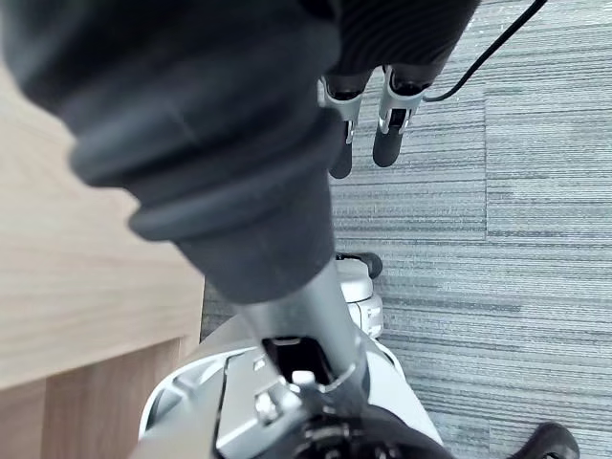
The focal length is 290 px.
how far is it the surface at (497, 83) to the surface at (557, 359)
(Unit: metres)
roughly 0.512 m
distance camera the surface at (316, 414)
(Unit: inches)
roughly 4.1 in
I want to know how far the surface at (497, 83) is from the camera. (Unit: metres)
roughly 0.558 m
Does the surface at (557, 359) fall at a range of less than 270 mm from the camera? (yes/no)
no
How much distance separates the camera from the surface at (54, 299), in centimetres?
roughly 35.0 cm
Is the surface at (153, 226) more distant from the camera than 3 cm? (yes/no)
yes
